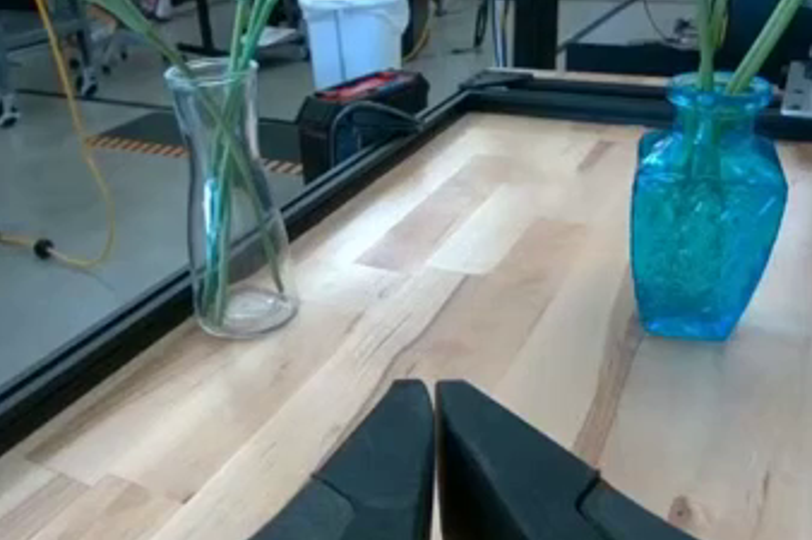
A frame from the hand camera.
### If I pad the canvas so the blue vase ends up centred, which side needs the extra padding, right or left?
right

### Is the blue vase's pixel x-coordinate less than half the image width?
no

